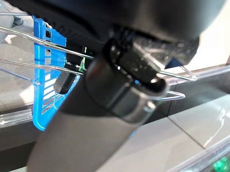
Comparing the surface at [19, 77] and the surface at [206, 34], the more distant object is the surface at [206, 34].
The surface at [30, 81] lies at roughly 49.2 cm from the camera.
The scene depth at the surface at [30, 100] is 53.3 cm.
Straight-line distance, the surface at [30, 100] to the surface at [206, 34]: 112.6 cm.
